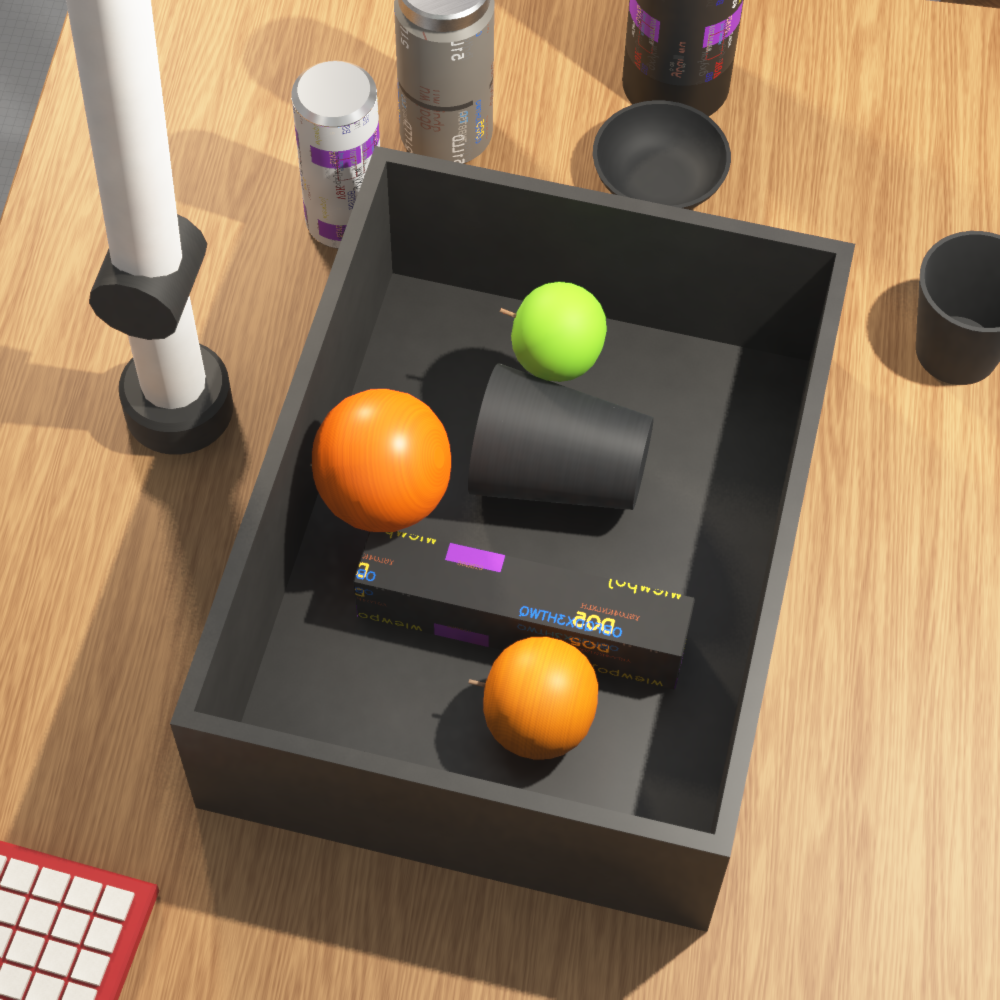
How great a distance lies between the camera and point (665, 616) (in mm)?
1224

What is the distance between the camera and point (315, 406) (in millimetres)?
1250

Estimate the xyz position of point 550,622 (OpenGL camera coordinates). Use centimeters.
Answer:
(2.9, -7.1, -122.2)

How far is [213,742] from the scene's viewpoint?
1118 mm

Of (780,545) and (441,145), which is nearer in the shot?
(780,545)

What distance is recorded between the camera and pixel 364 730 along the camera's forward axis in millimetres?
1236

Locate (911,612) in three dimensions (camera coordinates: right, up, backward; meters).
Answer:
(0.250, -0.068, -1.283)

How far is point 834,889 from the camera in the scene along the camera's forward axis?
119.5 centimetres

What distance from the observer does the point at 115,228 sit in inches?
45.35

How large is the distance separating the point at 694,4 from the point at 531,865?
1.874 ft

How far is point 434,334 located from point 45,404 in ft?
0.832

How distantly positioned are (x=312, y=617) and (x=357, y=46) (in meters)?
0.455

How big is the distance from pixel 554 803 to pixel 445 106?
20.26 inches

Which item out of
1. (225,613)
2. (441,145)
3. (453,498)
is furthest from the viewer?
(441,145)

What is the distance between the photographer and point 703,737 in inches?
48.69

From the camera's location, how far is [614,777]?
1.224m

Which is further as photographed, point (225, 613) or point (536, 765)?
point (536, 765)
